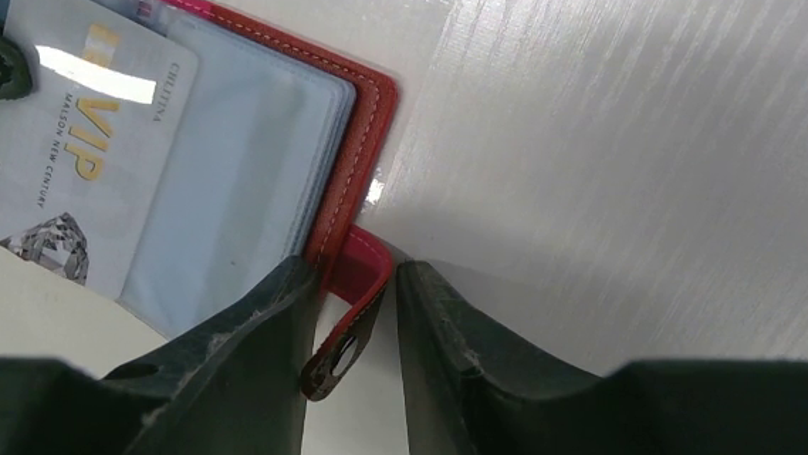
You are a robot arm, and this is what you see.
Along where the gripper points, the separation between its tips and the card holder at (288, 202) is 1.3 cm.
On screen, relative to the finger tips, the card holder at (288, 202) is higher.
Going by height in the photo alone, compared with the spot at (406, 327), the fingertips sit higher.
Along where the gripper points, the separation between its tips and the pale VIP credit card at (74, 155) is 3.8 cm.
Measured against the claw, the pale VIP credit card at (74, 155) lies left.
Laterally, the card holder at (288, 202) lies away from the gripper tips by 1.8 cm left.
